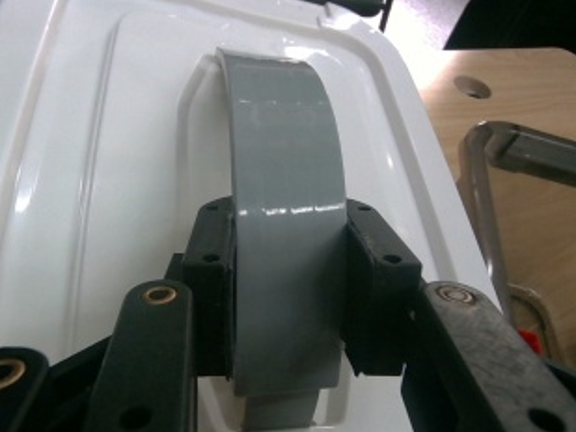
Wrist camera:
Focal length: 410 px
Looking at this photo, what's the depth of pixel 148,99 in centimeters?
=> About 16.8 centimetres.
Identify the one closer to the camera: pixel 427,21 or pixel 356,308.
=> It's pixel 356,308.
Can you measure pixel 148,99 to pixel 19,108 in centimeters?
=> Just about 5.2 centimetres.
How much depth separates pixel 362,364 from pixel 19,108 in centimeters?
=> Depth difference is 4.5 centimetres.
Does pixel 552,56 appear closer to the camera than pixel 362,360 in this picture?
=> No.
Estimate the distance that separates pixel 427,21 and pixel 362,364. Answer in centimeters.
=> Looks like 250.3 centimetres.
Tell me how far it is between pixel 362,360 and pixel 356,308. Answer in centimeters.
=> They're about 1.0 centimetres apart.
